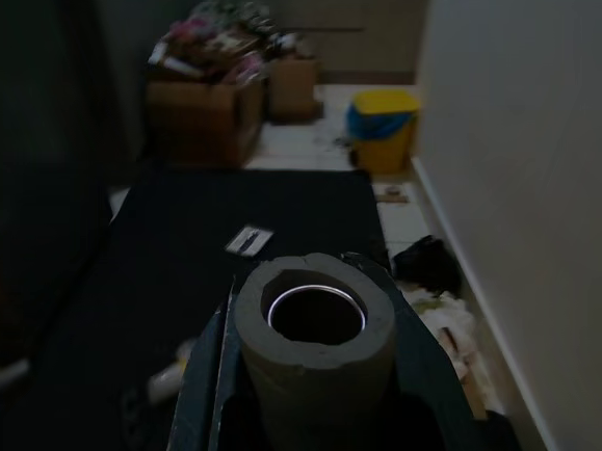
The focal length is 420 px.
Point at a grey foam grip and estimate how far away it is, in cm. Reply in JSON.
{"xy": [321, 391], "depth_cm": 6.2}
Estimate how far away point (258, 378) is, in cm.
6.5
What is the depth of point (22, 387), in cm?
91.9
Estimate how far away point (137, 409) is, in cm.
86.0
